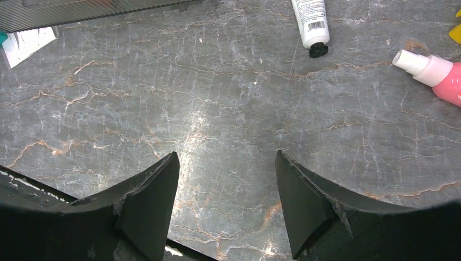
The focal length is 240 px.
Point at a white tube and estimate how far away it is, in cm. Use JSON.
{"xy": [319, 39], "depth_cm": 21.9}
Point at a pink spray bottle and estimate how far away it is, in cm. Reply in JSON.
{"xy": [434, 70], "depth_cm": 19.4}
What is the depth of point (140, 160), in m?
0.273
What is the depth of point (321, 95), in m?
0.235
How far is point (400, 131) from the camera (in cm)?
22.0
